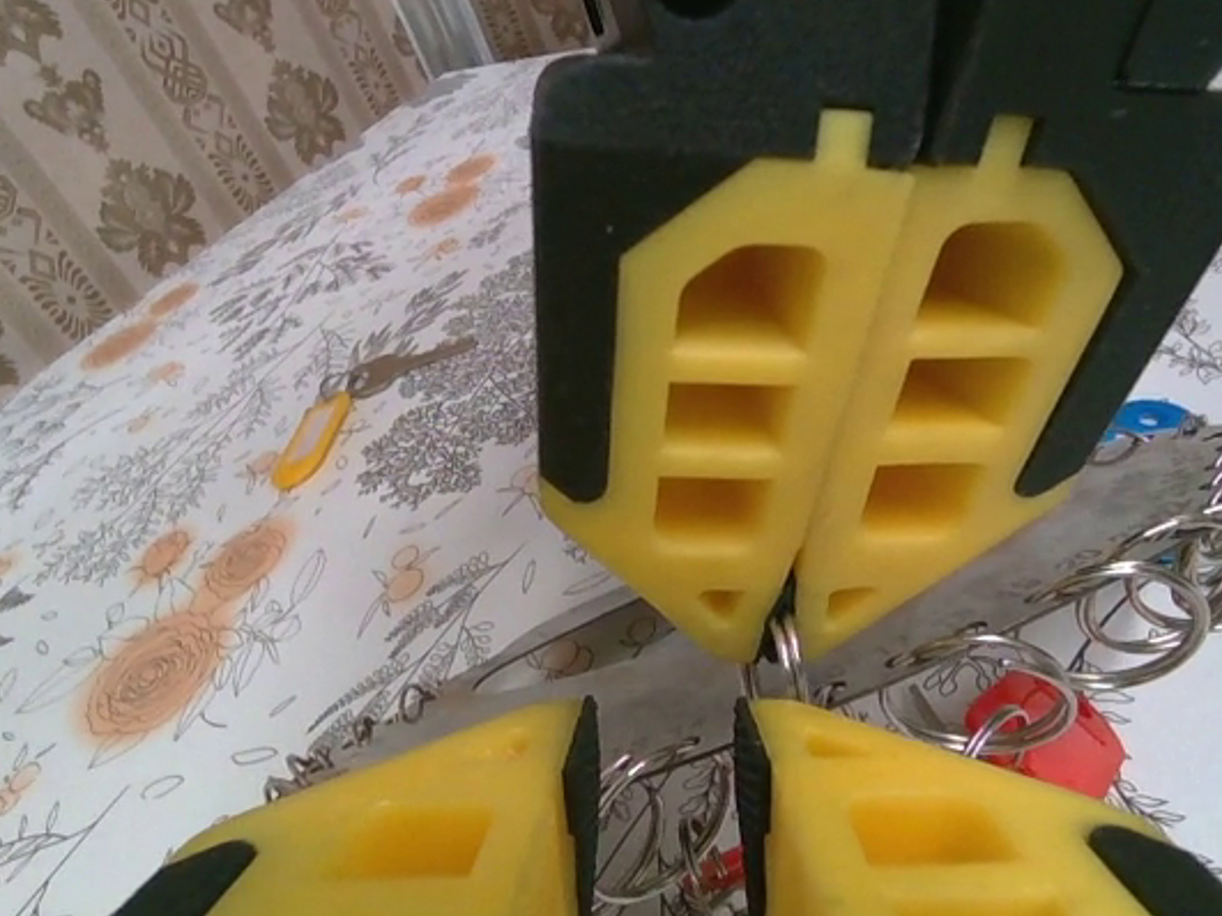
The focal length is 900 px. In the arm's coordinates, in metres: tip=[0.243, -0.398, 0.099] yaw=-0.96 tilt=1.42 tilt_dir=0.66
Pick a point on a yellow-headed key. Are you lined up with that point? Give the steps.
Yellow-headed key: pixel (316, 433)
Going straight down, the gripper lands at: (671, 739)
Error right in the image ≈ -0.154 m
Error up in the image ≈ 0.204 m
Image right, in the arm's axes = (cos(yaw), sin(yaw)) = (cos(-0.96), sin(-0.96)) = (0.574, -0.819)
Image up, in the arm's axes = (-sin(yaw), cos(yaw)) = (0.819, 0.574)
Move = error right * image right + error up * image up = -0.154 * (0.574, -0.819) + 0.204 * (0.819, 0.574) = (0.079, 0.243) m
New position = tip + move = (0.243, -0.398) + (0.079, 0.243) = (0.322, -0.155) m
Distance to move = sqrt(0.079^2 + 0.243^2) = 0.256 m
Lined up (within 0.02 m)? 0.256 >= 0.02, so no
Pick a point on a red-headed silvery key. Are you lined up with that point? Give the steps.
Red-headed silvery key: pixel (1039, 737)
Going straight down, the gripper lands at: (671, 739)
Error right in the image ≈ 0.042 m
Error up in the image ≈ 0.023 m
Image right, in the arm's axes = (cos(yaw), sin(yaw)) = (cos(-0.96), sin(-0.96)) = (0.574, -0.819)
Image up, in the arm's axes = (-sin(yaw), cos(yaw)) = (0.819, 0.574)
Move = error right * image right + error up * image up = 0.042 * (0.574, -0.819) + 0.023 * (0.819, 0.574) = (0.043, -0.021) m
New position = tip + move = (0.243, -0.398) + (0.043, -0.021) = (0.286, -0.419) m
Distance to move = sqrt(0.043^2 + (-0.021)^2) = 0.048 m
Lined up (within 0.02 m)? 0.048 >= 0.02, so no
